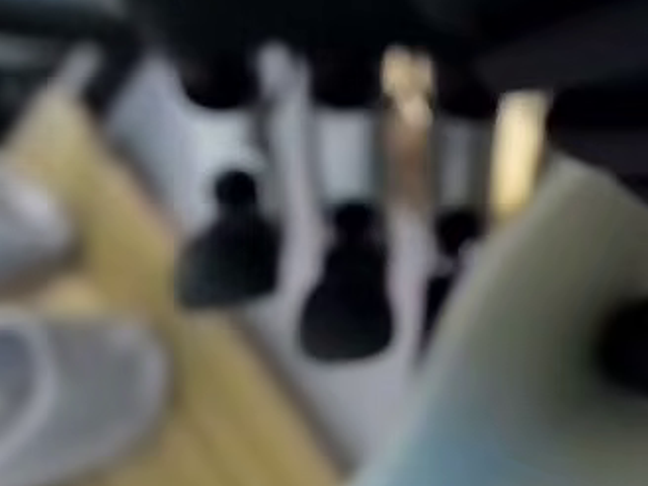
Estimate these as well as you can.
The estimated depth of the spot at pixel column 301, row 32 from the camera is 98mm.
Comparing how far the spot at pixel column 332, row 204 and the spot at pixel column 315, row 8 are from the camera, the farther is the spot at pixel column 332, row 204.
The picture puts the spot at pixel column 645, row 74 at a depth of 74mm.
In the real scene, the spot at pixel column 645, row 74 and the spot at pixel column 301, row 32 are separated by 49mm, point to point.
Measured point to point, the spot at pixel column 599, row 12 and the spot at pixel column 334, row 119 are 68mm apart.
